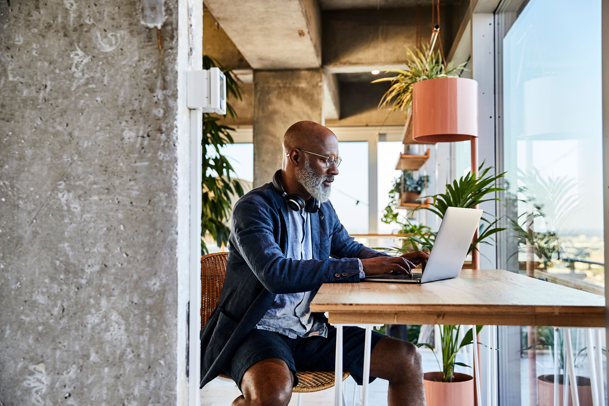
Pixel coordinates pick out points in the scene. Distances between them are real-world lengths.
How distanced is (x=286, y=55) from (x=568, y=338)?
388 centimetres

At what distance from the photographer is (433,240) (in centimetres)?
267

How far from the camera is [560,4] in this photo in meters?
2.04

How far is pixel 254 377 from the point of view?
4.47 feet

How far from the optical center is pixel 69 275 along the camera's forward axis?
3.71ft

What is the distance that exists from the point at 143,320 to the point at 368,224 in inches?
316

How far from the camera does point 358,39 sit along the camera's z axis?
5090 millimetres

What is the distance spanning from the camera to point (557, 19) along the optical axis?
2061mm

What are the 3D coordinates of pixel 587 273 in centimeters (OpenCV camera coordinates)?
(102, 25, 174)

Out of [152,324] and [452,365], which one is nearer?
[152,324]

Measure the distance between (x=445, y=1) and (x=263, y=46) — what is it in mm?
1908

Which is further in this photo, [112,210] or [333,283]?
[333,283]

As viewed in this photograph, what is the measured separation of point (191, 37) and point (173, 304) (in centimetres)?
65

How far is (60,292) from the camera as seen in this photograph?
44.6 inches

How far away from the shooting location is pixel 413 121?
2586 mm

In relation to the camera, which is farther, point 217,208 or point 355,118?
point 355,118

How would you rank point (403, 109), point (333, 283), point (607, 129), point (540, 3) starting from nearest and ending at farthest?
point (607, 129) < point (333, 283) < point (540, 3) < point (403, 109)

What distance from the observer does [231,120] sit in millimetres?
8492

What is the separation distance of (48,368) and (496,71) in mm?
2918

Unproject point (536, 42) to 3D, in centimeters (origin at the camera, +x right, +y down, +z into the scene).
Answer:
(112, -77, 232)

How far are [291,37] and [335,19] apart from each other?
1.10 metres

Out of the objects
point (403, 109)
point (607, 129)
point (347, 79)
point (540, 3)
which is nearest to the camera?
point (607, 129)

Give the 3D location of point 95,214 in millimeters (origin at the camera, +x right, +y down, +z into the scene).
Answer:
(-489, 27, 1132)
